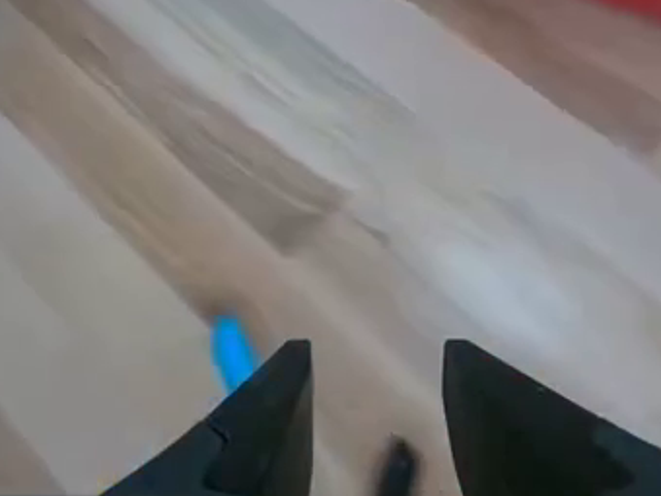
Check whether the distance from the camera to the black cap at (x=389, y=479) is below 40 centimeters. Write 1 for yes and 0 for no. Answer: 1
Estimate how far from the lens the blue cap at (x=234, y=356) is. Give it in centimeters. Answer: 25.6 centimeters
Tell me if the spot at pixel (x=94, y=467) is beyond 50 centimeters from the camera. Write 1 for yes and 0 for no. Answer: 0
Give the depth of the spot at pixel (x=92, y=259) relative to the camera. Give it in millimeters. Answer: 280 millimeters
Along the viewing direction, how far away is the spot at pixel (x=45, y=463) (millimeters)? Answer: 255 millimeters
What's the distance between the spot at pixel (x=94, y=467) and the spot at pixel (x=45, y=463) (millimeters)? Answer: 21 millimeters
